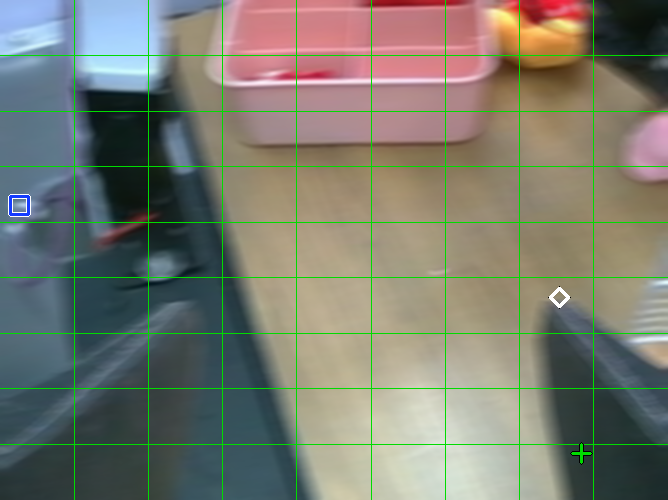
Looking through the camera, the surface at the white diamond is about 59.5 cm away.
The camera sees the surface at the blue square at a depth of 70.4 cm.
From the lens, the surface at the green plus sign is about 11.4 cm away.
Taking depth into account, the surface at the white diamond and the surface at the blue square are 46.5 cm apart.
